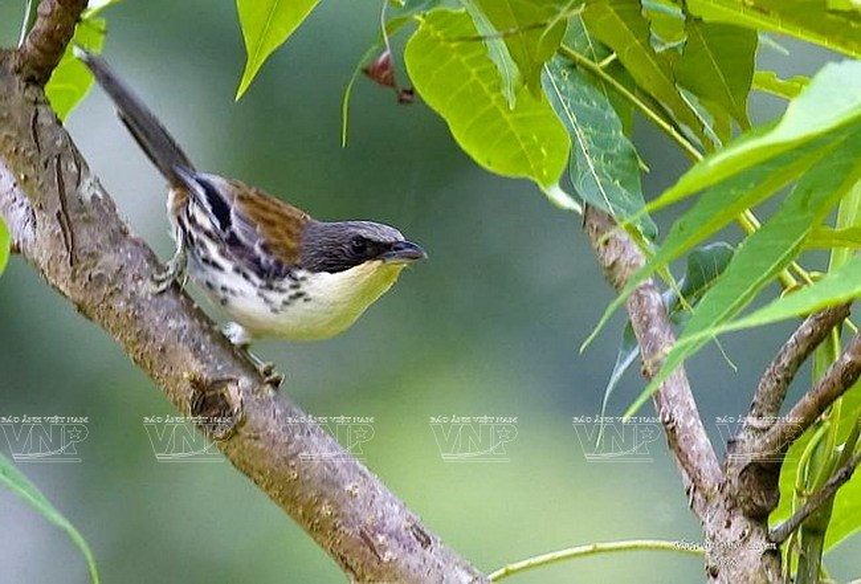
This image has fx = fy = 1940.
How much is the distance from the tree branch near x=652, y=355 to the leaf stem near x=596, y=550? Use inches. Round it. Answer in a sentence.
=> A straight line from the tree branch near x=652, y=355 to the leaf stem near x=596, y=550 would be 4 inches long.
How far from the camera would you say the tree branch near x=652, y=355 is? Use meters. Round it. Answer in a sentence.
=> Along the camera's viewing axis, the tree branch near x=652, y=355 is 0.97 meters out.
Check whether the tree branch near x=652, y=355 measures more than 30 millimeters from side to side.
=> No.
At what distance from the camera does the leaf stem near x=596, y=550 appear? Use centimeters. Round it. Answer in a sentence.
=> The leaf stem near x=596, y=550 has a depth from the camera of 97 centimeters.
